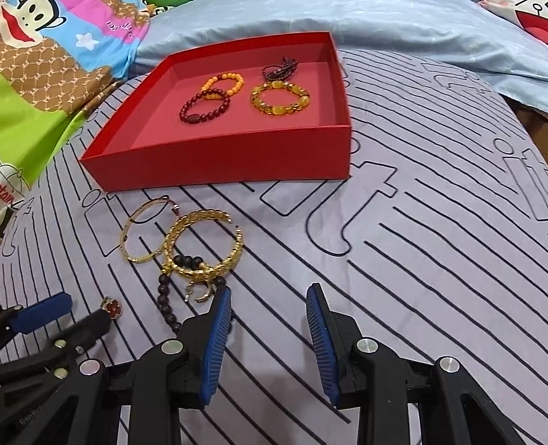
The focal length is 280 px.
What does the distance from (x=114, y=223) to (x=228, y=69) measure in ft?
0.912

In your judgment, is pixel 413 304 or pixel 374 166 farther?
pixel 374 166

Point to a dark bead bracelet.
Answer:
[164,301]

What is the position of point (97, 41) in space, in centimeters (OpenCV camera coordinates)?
(-41.4, -43.2, 45.5)

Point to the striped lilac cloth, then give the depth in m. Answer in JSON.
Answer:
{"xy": [424, 238], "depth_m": 0.173}

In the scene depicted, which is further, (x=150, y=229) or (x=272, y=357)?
(x=150, y=229)

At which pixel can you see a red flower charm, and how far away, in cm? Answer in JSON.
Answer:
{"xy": [111, 306], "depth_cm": 17.6}

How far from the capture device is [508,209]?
0.170 metres

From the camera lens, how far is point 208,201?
22.4 centimetres

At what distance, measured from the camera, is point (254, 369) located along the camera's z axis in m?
0.146

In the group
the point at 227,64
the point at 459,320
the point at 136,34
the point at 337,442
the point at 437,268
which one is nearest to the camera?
the point at 337,442

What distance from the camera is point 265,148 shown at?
192mm

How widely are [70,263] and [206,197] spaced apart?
15.0cm

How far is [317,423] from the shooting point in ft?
0.400

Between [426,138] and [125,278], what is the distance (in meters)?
0.291

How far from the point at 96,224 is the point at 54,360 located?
16.2 cm

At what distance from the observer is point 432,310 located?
0.477 ft

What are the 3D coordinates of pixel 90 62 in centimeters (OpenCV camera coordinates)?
(-40.4, -35.9, 44.5)

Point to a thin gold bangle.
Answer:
(145, 233)

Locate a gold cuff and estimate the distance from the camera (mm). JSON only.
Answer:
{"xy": [205, 244], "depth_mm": 201}

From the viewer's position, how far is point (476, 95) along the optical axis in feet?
0.887

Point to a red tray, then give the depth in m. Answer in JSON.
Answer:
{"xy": [221, 167], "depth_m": 0.213}

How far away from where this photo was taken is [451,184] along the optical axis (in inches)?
7.66
